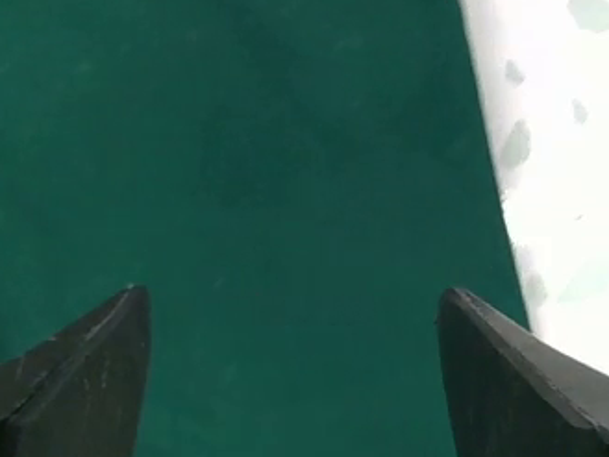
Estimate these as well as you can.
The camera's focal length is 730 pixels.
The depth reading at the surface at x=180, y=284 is 25.7 centimeters.
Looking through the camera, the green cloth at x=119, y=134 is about 24.2 centimeters away.
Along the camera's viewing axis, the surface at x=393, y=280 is 25.5 centimeters out.
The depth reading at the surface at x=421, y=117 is 23.8 centimeters.
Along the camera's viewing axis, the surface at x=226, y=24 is 23.1 centimeters out.
